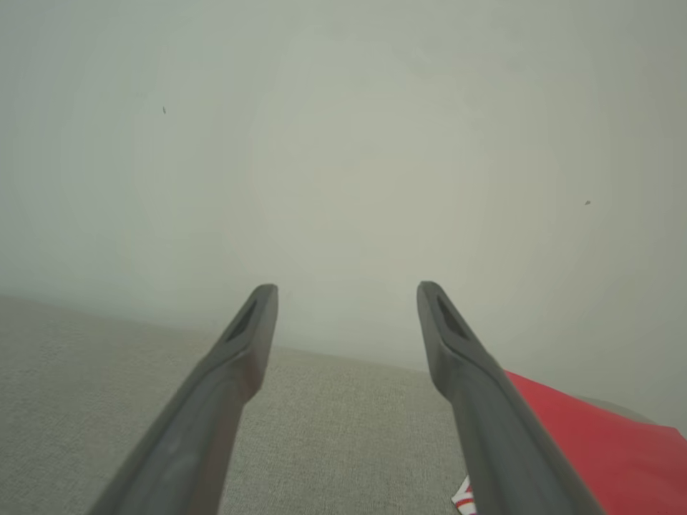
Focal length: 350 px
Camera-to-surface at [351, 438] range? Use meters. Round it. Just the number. 0.27
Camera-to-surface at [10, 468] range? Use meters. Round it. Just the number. 0.21
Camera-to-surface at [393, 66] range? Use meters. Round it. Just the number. 0.43
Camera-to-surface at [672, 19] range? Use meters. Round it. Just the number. 0.37
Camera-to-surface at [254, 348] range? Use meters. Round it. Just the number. 0.09
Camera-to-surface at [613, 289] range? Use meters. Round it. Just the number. 0.46
